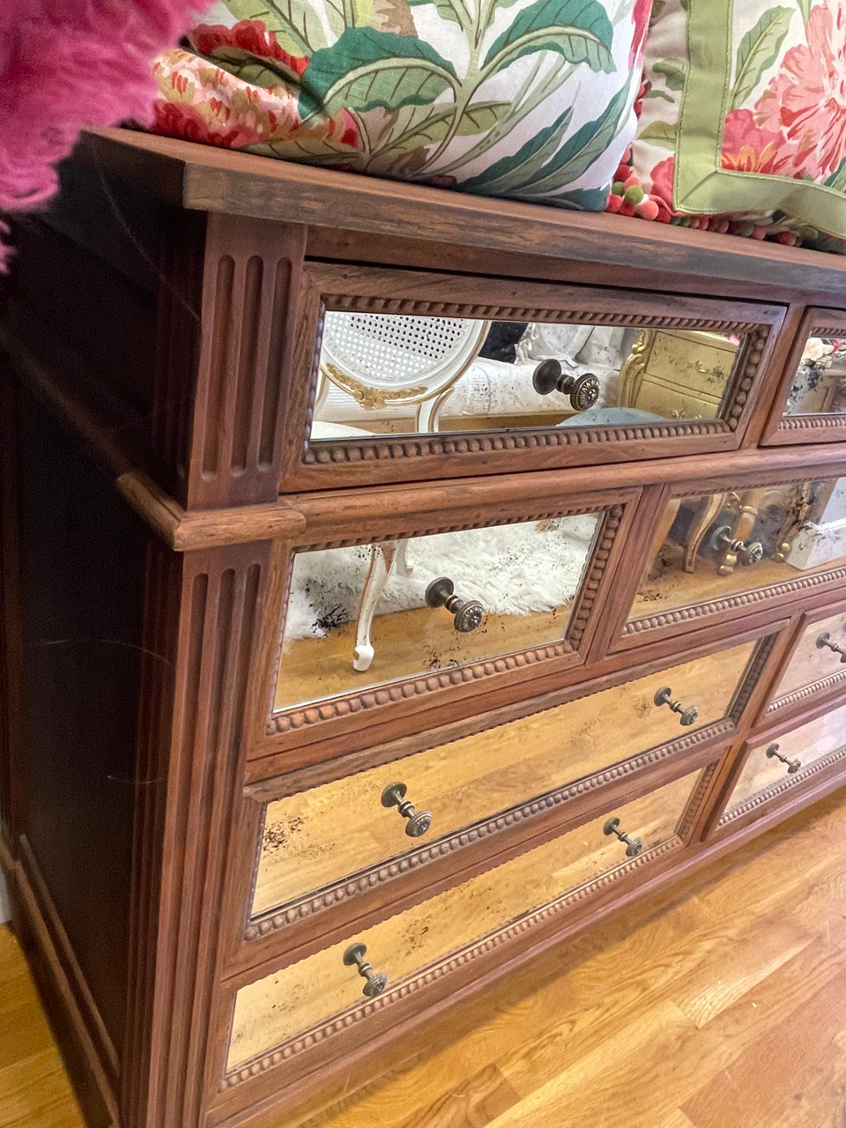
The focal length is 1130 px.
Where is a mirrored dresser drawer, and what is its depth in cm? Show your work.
Location: (478, 789)
Edge pixels: (238, 883), (766, 657)
Size in pixels = √((766 - 238)² + (883 - 657)²) = 574 px
Physical size ≈ 61.1 cm
Depth = focal length × physical size / size in pixels = 1130 × 61.1 / 574 = 120.3 cm
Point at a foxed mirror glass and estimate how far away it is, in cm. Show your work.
Location: (510, 374)
Edge pixels: (317, 378), (733, 367)
Size in pixels = √((733 - 317)² + (378 - 367)²) = 416 px
Physical size ≈ 35.2 cm
Depth = focal length × physical size / size in pixels = 1130 × 35.2 / 416 = 95.6 cm
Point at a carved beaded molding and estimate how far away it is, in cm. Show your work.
Location: (474, 834)
Edge pixels: (244, 935), (731, 722)
Size in pixels = √((731 - 244)² + (935 - 722)²) = 532 px
Physical size ≈ 56.6 cm
Depth = focal length × physical size / size in pixels = 1130 × 56.6 / 532 = 120.2 cm
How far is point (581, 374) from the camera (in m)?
0.99
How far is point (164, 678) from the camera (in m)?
0.87
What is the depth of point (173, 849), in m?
0.93
